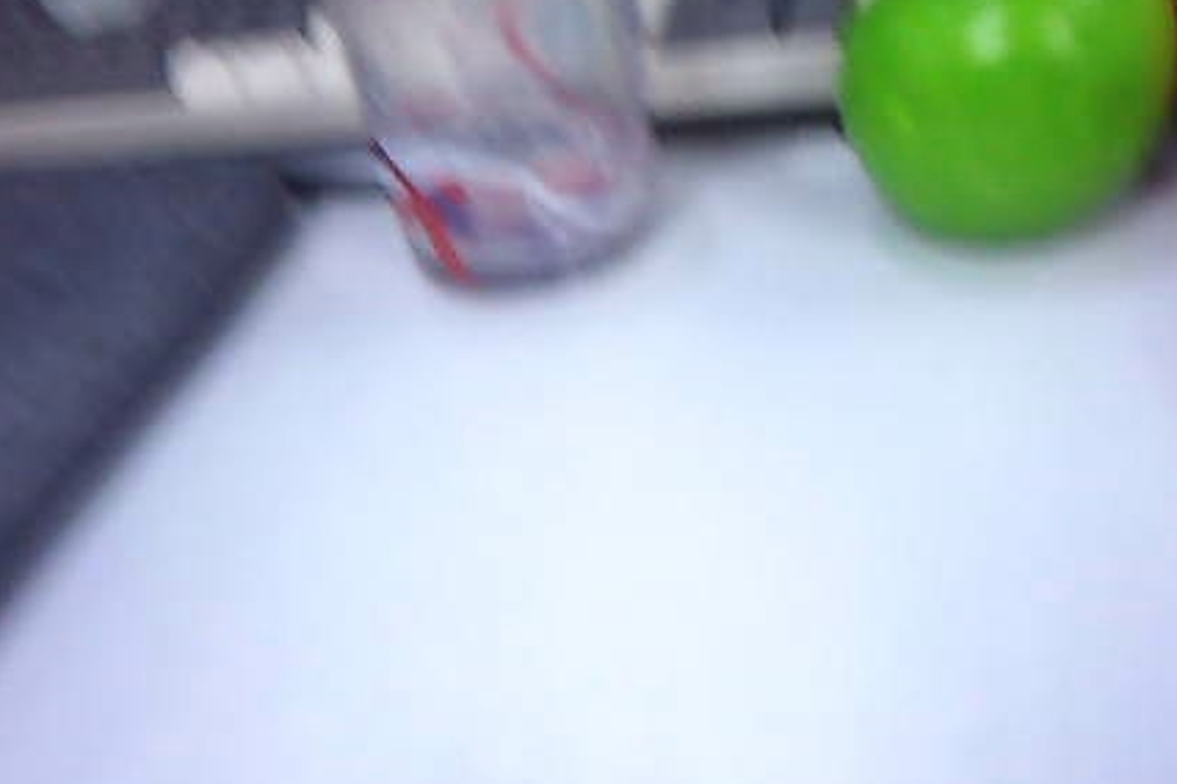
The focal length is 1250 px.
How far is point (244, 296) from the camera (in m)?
0.35
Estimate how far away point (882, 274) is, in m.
0.32
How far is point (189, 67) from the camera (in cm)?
41.1
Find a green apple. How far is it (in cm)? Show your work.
Location: (1009, 64)
Endpoints: (841, 78), (1172, 78)
Size in the image = 1172 − 841 = 331 px
Real size ≈ 7.5 cm
Depth = focal length × real size / size in the image = 1250 × 7.5 / 331 = 28.3 cm
